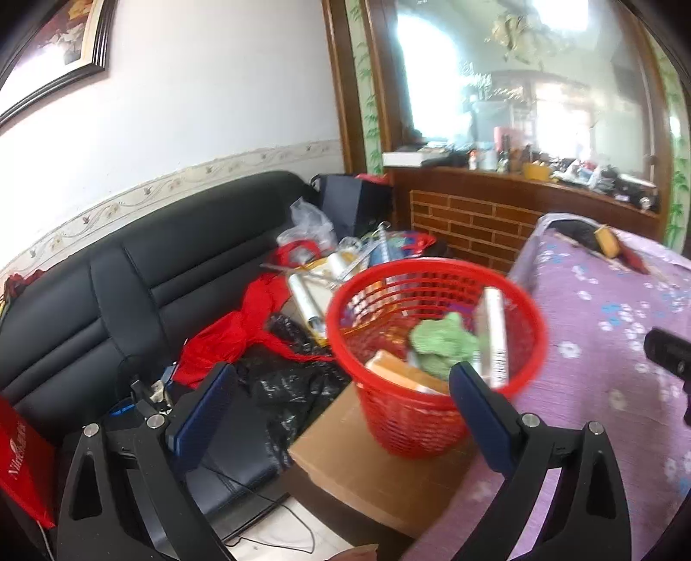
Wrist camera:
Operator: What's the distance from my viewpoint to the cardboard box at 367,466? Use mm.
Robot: 261 millimeters
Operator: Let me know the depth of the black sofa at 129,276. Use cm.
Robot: 65.0 centimeters
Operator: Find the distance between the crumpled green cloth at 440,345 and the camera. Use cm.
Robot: 22.8 centimeters
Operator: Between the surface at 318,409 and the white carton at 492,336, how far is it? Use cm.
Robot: 43.8 centimeters
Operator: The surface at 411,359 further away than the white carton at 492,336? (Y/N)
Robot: Y
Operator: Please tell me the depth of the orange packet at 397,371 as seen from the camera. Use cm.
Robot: 22.0 centimeters
